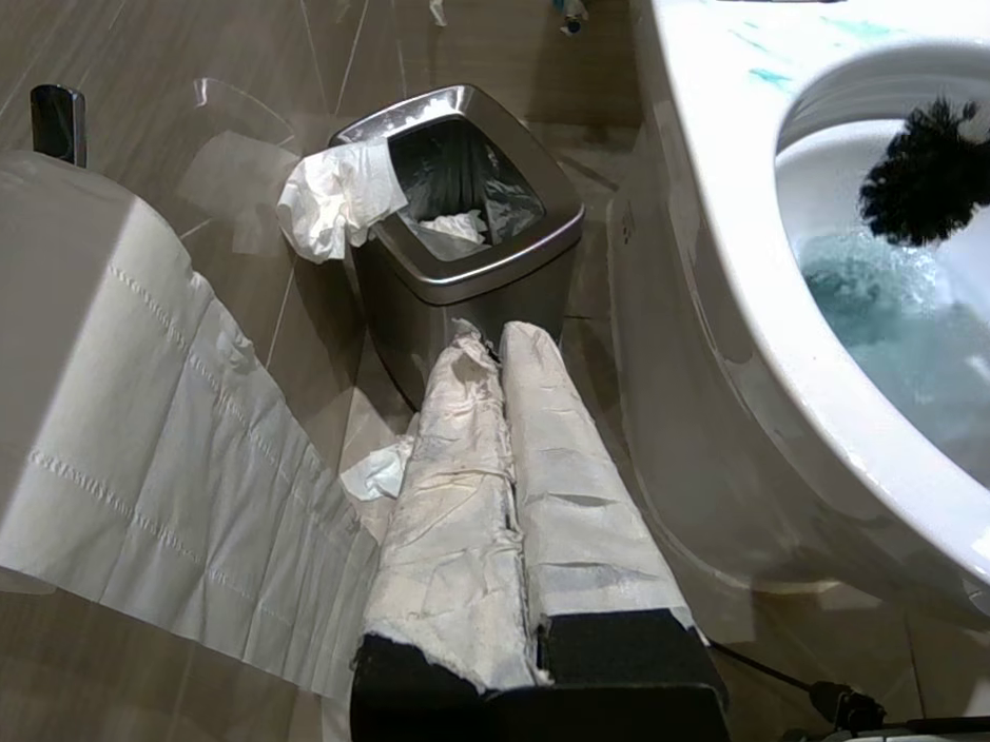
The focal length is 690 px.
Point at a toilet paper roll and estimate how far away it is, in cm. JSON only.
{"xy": [19, 368], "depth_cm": 16.6}
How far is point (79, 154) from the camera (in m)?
0.205
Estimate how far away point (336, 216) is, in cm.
61.1
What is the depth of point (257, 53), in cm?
50.6
